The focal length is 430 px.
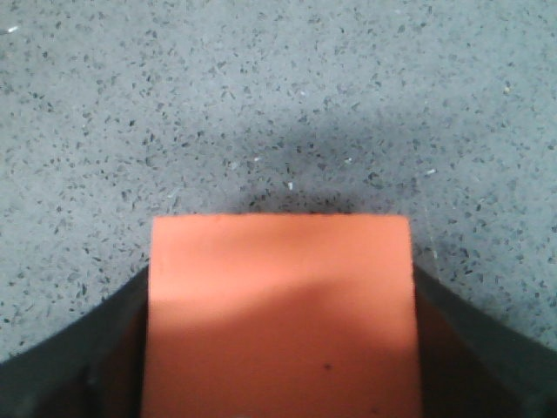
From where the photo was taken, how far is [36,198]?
0.514 ft

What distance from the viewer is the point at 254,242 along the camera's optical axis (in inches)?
3.73

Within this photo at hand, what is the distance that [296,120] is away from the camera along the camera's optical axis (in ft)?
0.56

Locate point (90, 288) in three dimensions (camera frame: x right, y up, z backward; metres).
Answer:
(-0.066, -0.034, -0.150)

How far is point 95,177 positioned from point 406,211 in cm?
11.8

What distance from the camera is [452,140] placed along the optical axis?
0.17m

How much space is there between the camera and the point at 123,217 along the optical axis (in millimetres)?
157

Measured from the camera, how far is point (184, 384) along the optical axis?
0.09m

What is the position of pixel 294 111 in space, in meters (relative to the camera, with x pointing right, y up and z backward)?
(0.006, 0.031, -0.172)

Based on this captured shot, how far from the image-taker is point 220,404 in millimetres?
87

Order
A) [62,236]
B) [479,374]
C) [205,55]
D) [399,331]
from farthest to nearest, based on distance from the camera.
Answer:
[205,55] → [62,236] → [399,331] → [479,374]

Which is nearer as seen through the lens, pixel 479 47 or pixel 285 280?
pixel 285 280

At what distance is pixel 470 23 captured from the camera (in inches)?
7.40

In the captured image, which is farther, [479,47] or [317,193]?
[479,47]

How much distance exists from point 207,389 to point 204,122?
107 mm

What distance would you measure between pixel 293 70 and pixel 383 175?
0.186 feet

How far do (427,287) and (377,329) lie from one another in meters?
0.01

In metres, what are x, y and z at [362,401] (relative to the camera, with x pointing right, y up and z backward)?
(0.017, -0.044, -0.089)

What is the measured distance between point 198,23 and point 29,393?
155mm

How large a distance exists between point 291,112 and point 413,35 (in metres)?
0.07

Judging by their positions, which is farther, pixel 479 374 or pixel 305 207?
pixel 305 207

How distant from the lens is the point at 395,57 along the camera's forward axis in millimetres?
181

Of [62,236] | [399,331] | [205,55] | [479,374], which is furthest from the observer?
[205,55]
